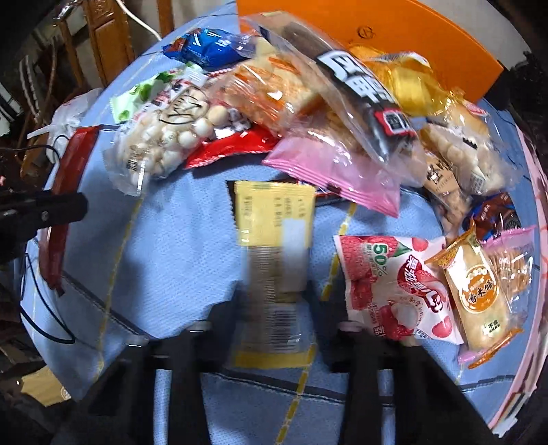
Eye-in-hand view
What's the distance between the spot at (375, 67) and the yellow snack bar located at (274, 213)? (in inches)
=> 4.5 inches
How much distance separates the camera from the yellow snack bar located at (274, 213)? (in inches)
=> 4.5 inches
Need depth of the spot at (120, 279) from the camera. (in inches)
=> 5.0 inches
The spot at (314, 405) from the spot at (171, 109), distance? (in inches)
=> 8.6 inches
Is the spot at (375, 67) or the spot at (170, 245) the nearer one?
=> the spot at (375, 67)
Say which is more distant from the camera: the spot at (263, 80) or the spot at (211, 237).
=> the spot at (211, 237)
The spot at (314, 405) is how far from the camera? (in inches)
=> 4.1 inches
